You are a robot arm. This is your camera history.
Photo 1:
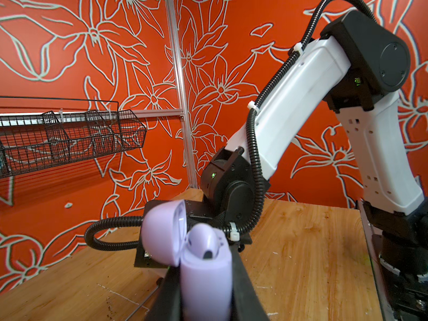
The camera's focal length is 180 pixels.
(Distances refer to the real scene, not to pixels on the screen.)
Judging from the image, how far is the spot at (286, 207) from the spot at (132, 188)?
0.608 m
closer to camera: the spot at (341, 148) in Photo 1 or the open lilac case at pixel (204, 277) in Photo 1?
The open lilac case at pixel (204, 277) in Photo 1
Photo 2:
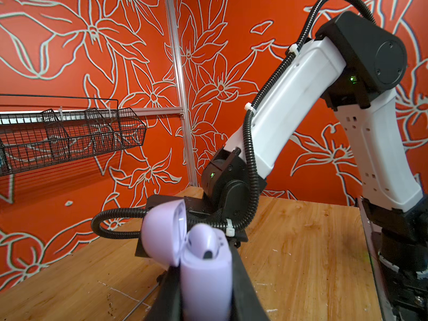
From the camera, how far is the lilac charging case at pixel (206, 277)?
0.063 m
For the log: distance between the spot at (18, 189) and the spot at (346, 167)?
1.012 m
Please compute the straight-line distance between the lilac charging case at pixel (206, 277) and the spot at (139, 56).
0.881 m
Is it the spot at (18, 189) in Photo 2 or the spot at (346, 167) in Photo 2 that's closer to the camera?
The spot at (18, 189) in Photo 2
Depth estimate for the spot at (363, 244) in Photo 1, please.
0.454 m
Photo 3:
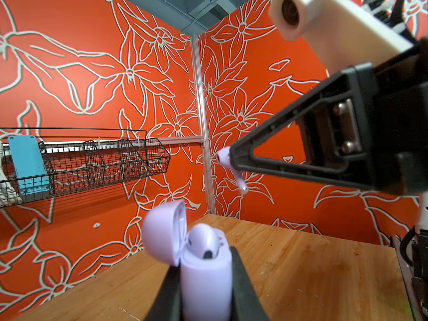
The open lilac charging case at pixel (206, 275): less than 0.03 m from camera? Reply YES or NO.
NO
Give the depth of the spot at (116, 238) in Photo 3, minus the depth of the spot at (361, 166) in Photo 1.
0.317 m
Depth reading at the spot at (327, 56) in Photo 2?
0.230 m
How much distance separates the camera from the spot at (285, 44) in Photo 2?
0.667 m
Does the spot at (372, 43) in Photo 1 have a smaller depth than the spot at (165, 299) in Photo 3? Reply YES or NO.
NO
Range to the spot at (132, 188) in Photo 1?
0.742 m
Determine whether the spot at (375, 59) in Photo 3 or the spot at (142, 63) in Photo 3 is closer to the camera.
The spot at (375, 59) in Photo 3
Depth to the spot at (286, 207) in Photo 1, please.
0.670 m
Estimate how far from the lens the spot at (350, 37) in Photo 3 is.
0.116 m
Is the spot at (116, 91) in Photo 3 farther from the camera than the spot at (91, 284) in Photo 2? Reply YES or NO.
YES
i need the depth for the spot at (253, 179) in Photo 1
0.211 m
